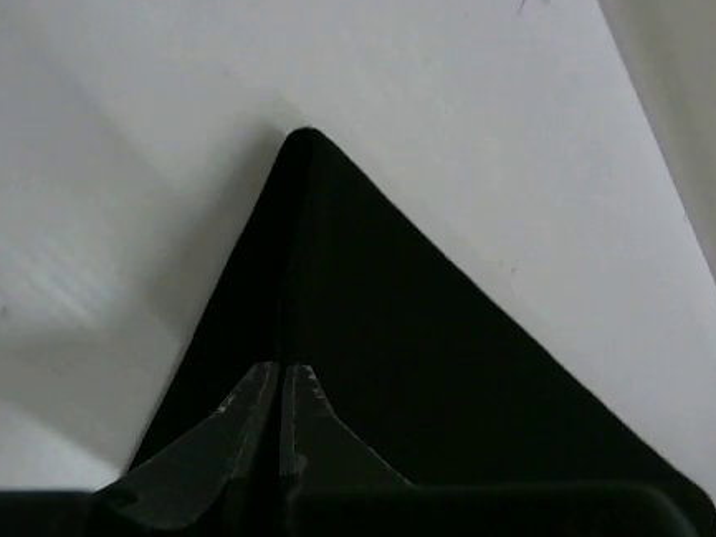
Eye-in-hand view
<question>How far away from the viewer does the spot at pixel (73, 197) sit (centimetres)?</question>
<answer>roughly 18.0cm</answer>
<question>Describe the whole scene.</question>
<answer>A large black object with a rounded corner lies against a pale grey-white surface, with soft shadows to its left. The dark tips of a gripper reach in from the bottom of the photo. The lighting is dim, and little detail shows on the black object.</answer>
<question>depth of the spot at pixel (526, 334)
(in centimetres)</question>
<answer>roughly 33.4cm</answer>
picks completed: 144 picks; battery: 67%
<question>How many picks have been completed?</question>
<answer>144 picks</answer>
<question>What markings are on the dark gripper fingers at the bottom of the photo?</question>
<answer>Light scuffs and worn edges</answer>
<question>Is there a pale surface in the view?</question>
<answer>Yes, a pale surface fills much of the view.</answer>
<question>Find the real distance, not the image one, between the point @ (445, 349) and the spot at pixel (280, 323). (in centimetres)</question>
<answer>roughly 9.6cm</answer>
<question>How far is the point @ (445, 349) from me, looking through this camera (centimetres)?</question>
<answer>roughly 28.7cm</answer>
